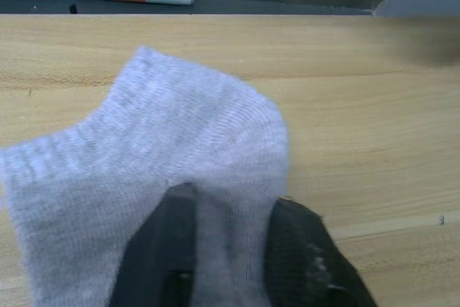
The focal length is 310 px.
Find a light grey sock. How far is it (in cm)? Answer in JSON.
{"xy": [176, 121], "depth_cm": 11.0}
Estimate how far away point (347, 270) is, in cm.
6.7
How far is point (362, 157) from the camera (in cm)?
14.3
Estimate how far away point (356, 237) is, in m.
0.125
